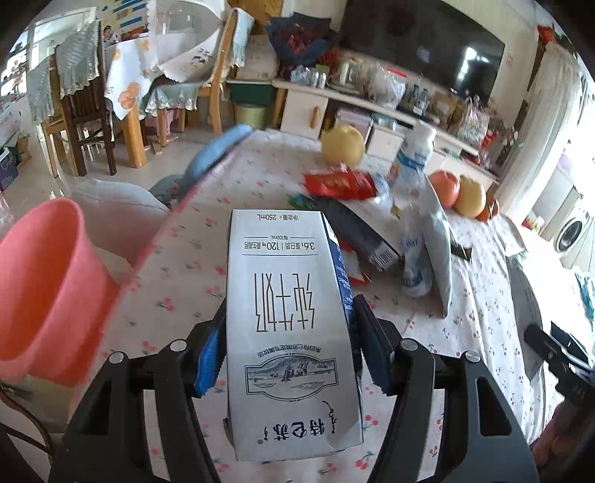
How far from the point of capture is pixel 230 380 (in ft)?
0.243

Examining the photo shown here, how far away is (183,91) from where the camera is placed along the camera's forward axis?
3.181 ft

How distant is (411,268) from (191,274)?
210mm

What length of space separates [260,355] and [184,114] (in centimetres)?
183.1

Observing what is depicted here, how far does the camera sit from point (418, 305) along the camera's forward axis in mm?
219

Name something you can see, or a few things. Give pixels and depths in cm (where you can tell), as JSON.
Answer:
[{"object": "smooth pink plastic bin", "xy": [48, 290]}, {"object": "matt paperboard carton", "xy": [290, 327], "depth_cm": 9.1}]

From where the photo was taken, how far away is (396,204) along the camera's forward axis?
0.350 metres

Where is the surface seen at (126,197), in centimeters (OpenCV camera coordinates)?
(-22.9, -6.1, 24.5)

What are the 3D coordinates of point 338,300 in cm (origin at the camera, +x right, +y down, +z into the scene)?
(2.0, 2.6, 10.2)

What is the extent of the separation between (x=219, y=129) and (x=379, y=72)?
3.357 ft

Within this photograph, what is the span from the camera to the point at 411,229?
191mm

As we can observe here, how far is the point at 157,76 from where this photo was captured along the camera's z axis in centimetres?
78.3

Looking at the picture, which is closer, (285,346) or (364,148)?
(285,346)

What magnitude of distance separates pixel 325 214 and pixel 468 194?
0.344m

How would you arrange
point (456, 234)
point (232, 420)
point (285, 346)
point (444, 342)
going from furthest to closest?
point (456, 234) → point (444, 342) → point (285, 346) → point (232, 420)

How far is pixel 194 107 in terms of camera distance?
105.6 centimetres

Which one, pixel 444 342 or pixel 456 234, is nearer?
pixel 444 342

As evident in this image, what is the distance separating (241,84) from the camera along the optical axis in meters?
1.164
